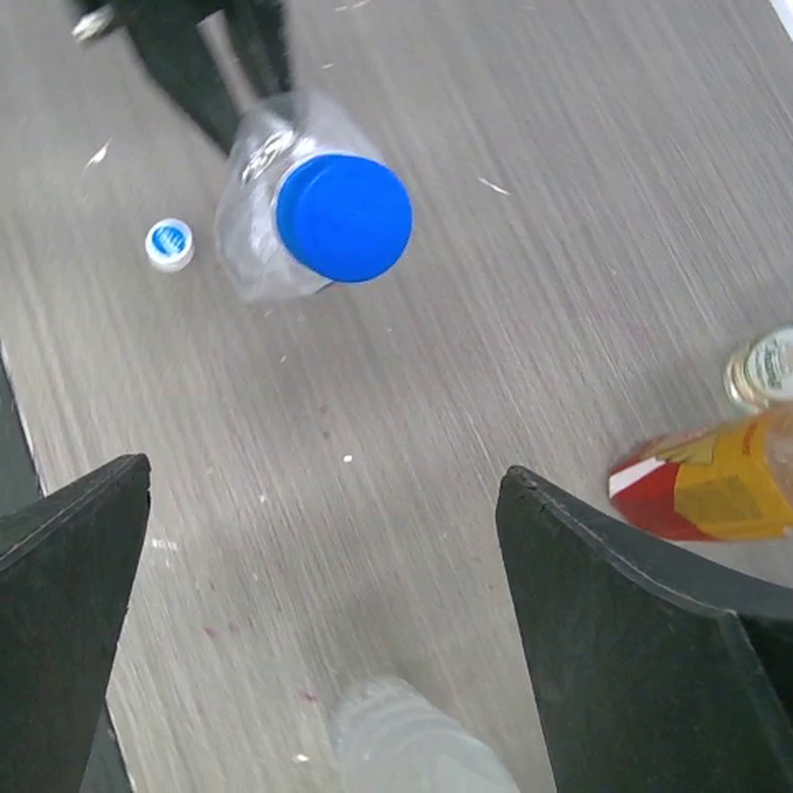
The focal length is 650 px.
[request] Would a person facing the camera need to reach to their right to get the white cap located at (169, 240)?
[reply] yes
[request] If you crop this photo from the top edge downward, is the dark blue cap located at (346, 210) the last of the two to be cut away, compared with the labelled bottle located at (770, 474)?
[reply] no
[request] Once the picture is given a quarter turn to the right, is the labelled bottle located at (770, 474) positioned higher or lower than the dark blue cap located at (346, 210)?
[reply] lower
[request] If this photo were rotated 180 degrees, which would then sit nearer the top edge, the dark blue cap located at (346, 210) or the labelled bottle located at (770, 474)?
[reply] the labelled bottle
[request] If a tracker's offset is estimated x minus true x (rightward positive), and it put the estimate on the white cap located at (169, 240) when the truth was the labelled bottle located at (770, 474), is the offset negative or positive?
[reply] negative
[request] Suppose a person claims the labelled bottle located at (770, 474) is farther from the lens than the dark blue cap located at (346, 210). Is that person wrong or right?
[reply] right
